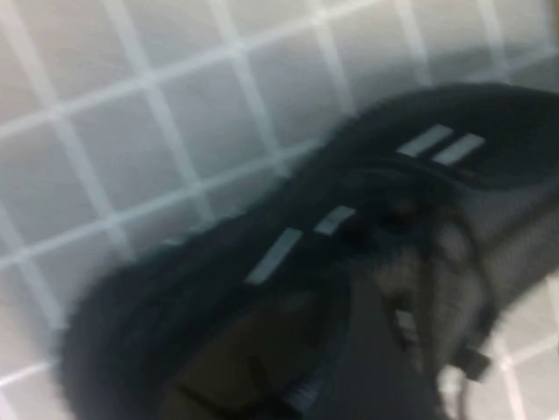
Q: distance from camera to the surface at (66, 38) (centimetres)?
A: Estimated at 21.2 centimeters.
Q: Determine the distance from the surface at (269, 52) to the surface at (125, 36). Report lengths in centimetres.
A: Around 6.0 centimeters, point to point.
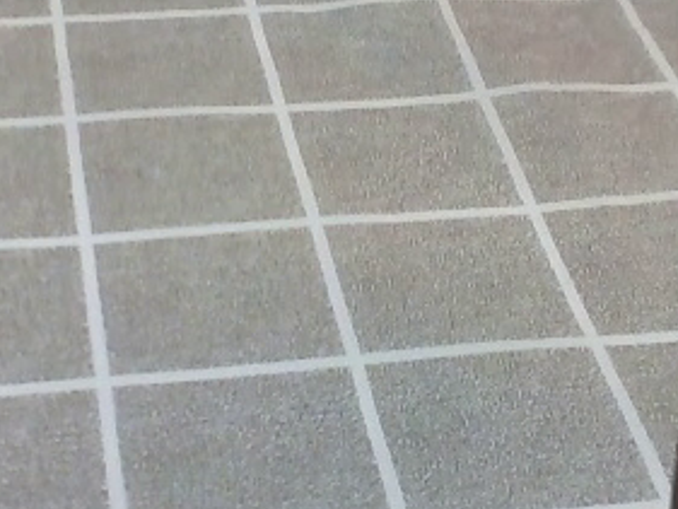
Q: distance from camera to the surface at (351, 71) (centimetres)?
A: Estimated at 35.1 centimeters.
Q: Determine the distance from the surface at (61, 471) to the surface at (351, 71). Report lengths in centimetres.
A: Around 13.5 centimeters, point to point.
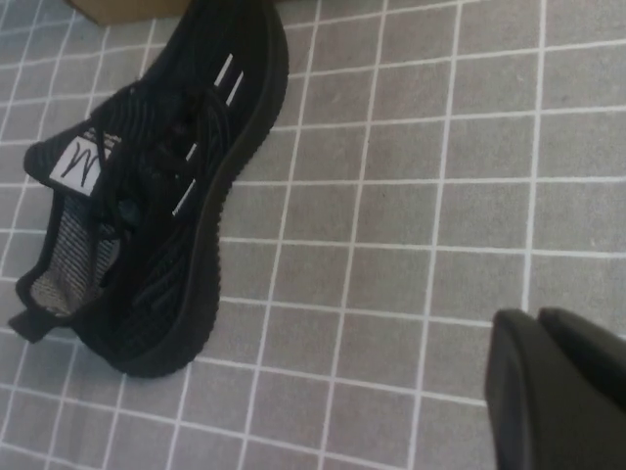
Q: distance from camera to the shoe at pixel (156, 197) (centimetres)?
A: Estimated at 37.2 centimeters.
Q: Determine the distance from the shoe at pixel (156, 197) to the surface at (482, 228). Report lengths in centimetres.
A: Around 19.8 centimeters, point to point.
